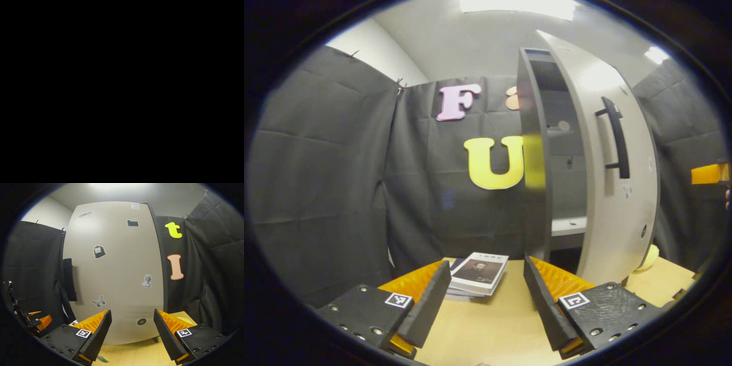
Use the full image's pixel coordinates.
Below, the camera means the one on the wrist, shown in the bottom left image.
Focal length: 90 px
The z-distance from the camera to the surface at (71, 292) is 0.237m.
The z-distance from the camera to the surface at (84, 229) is 0.240m.
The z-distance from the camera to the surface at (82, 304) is 0.251m.
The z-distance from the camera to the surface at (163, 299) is 0.313m.
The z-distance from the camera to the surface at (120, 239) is 0.273m.
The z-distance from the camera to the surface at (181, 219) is 0.812m.
